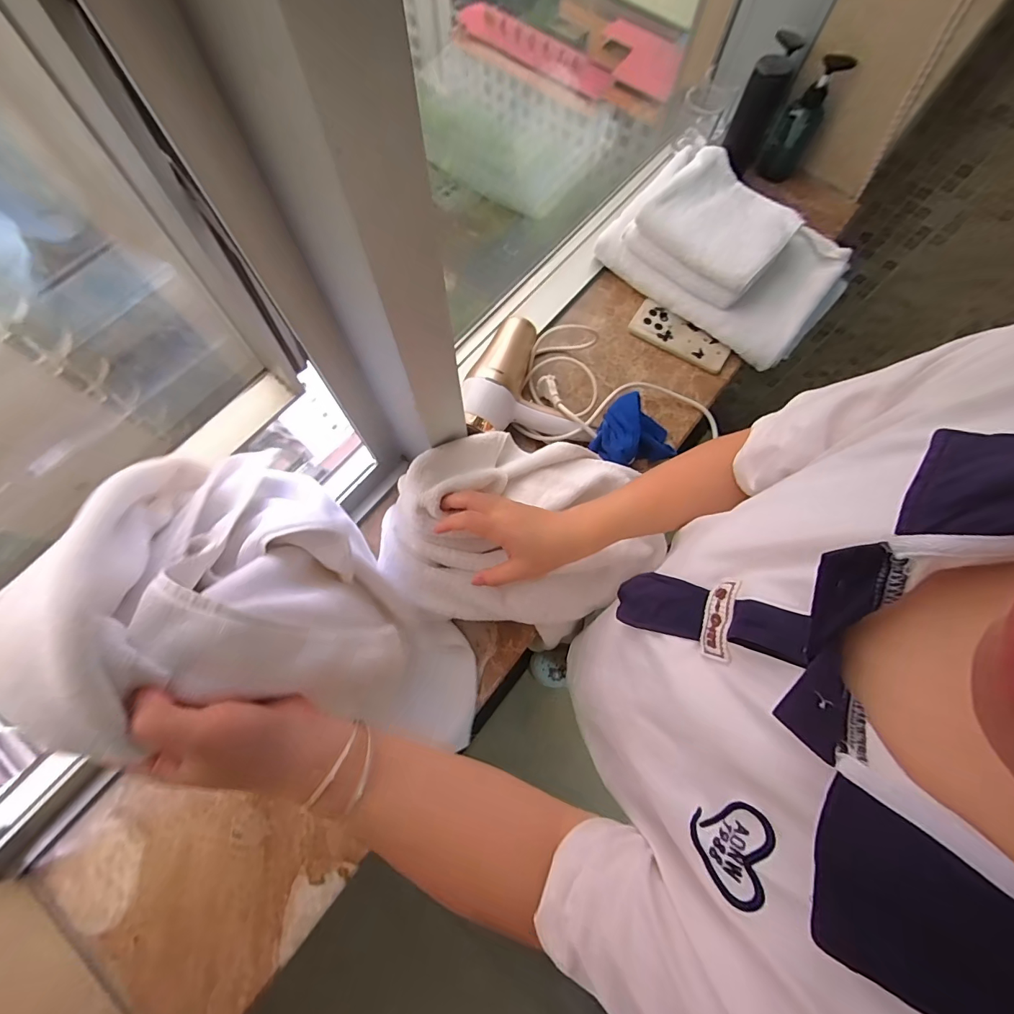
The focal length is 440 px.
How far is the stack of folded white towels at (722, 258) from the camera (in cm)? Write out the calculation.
Edges: (642, 189), (815, 325)
Physical span: about 35.7 cm
Span in the image = sqrt((815 - 642)^2 + (325 - 189)^2) = 220 px
Distance from the camera = focal length * physical span / span in the image = 440 * 35.7 / 220 = 71.4 cm
